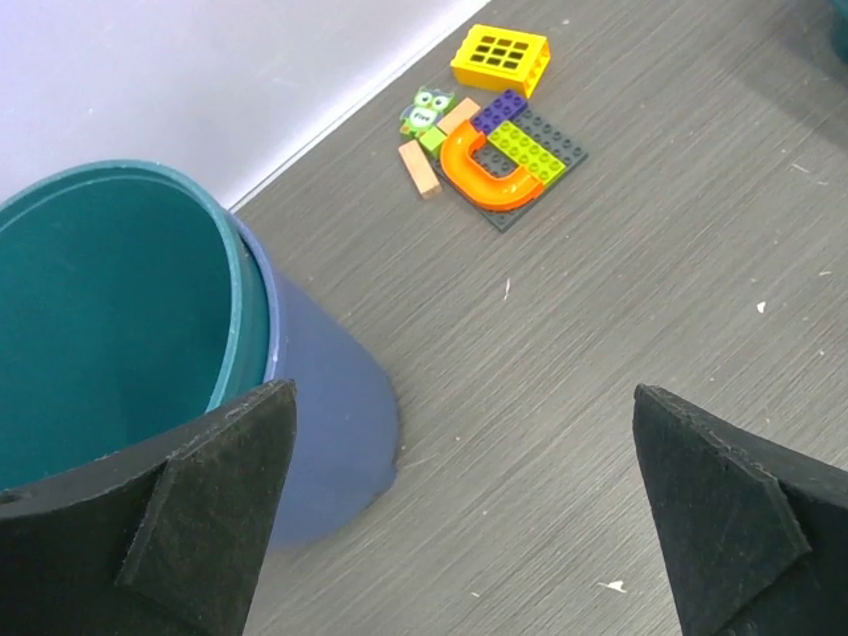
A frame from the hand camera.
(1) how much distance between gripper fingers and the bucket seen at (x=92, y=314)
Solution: Around 398mm
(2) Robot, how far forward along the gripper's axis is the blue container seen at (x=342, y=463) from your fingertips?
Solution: Around 114mm
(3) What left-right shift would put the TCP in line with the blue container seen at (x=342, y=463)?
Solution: 96mm to the left
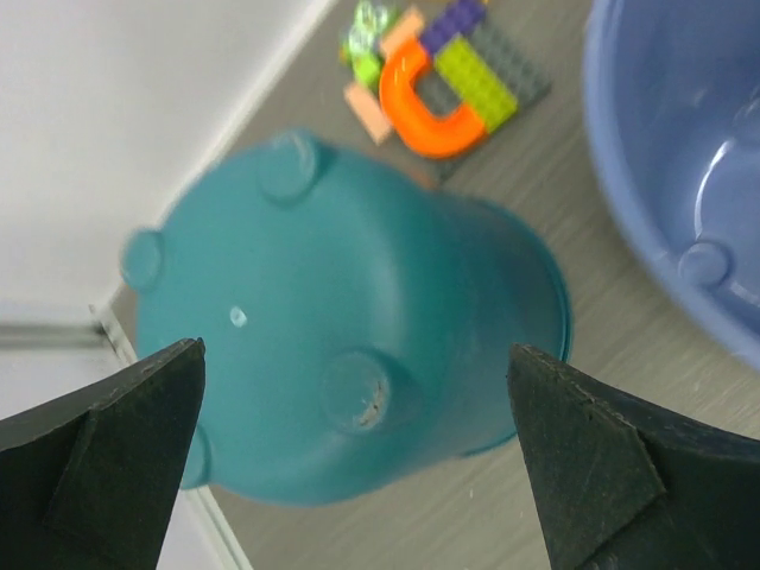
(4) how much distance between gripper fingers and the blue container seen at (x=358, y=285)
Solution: Around 81mm
